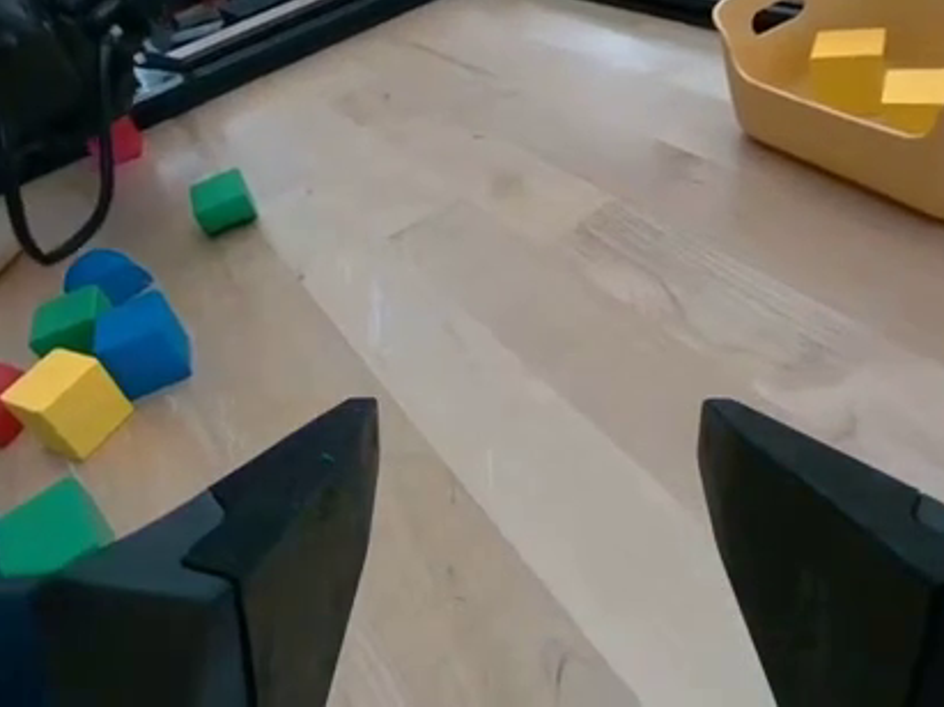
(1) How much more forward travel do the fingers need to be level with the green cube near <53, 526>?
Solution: 10.4 cm
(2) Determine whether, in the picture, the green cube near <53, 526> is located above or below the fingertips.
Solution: below
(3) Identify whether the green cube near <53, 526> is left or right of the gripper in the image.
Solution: left
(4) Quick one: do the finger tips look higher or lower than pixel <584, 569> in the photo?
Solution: higher
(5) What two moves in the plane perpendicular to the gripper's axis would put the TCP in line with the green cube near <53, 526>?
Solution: 14.5 cm left, 10.0 cm down
